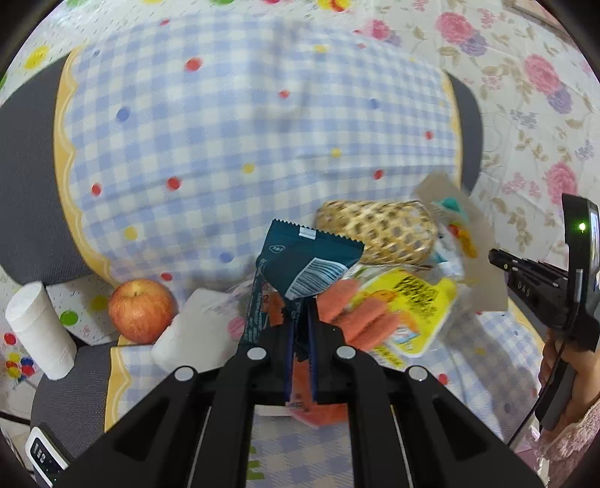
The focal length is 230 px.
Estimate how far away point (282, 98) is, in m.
0.194
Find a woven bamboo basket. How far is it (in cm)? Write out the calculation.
Location: (396, 232)
Endpoints: (376, 201), (376, 264)
Size in pixels = 264 - 201 = 63 px
Actual size: about 7.1 cm
Distance = focal length * actual size / size in pixels = 230 * 7.1 / 63 = 25.9 cm
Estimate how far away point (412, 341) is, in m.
0.160
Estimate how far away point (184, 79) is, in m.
0.144
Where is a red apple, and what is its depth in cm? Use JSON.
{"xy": [140, 307], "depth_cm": 19.7}
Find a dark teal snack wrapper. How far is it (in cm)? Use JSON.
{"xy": [300, 261], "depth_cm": 10.2}
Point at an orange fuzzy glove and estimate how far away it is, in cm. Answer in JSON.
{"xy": [369, 324], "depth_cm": 16.1}
